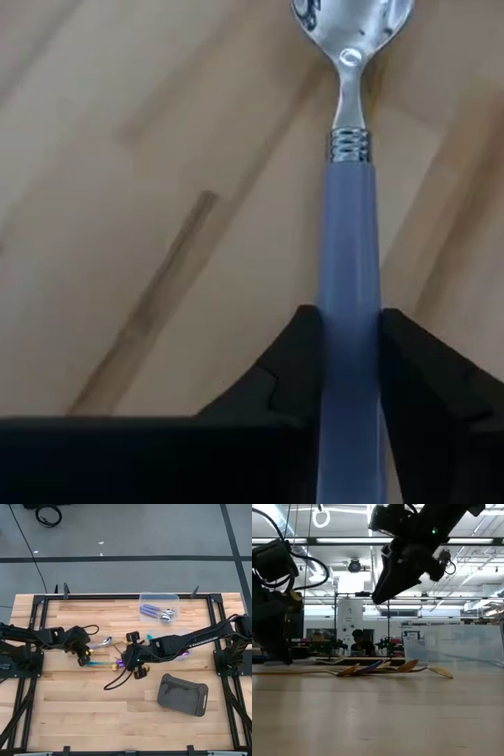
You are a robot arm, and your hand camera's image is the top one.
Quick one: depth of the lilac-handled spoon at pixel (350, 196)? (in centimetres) 11.8 centimetres
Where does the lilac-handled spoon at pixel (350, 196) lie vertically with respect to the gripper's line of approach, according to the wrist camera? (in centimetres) Up 3.0 centimetres
